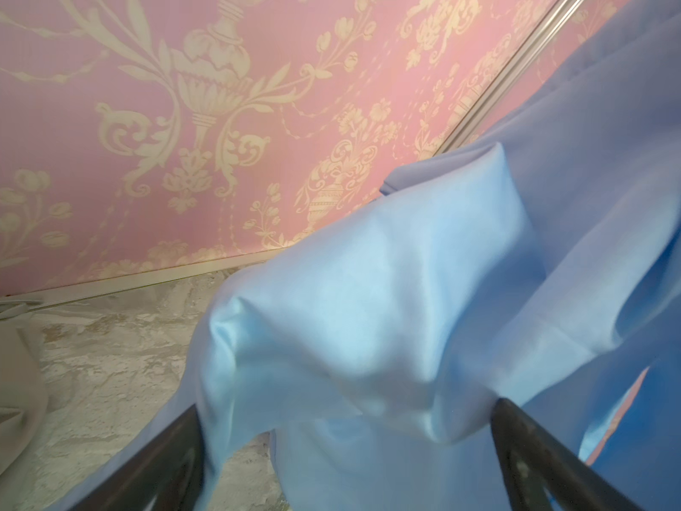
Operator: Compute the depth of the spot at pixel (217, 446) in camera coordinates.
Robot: The spot at pixel (217, 446) sits about 95 mm away.
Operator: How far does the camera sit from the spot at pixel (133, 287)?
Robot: The spot at pixel (133, 287) sits about 400 mm away.
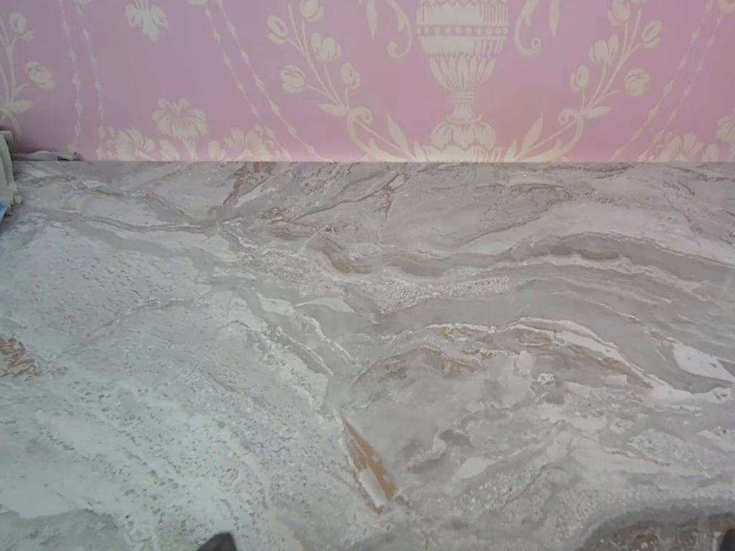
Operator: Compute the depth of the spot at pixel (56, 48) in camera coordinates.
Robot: The spot at pixel (56, 48) sits about 508 mm away.
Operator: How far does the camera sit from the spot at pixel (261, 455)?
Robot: The spot at pixel (261, 455) sits about 243 mm away.
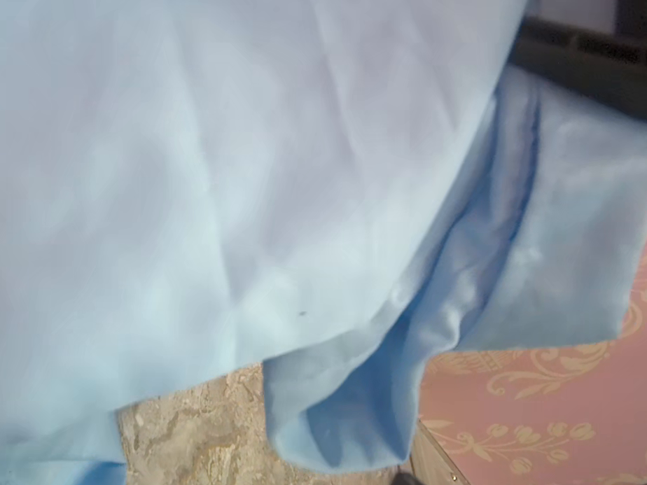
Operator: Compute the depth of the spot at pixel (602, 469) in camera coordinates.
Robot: The spot at pixel (602, 469) sits about 662 mm away.
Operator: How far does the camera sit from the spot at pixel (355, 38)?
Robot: The spot at pixel (355, 38) sits about 120 mm away.
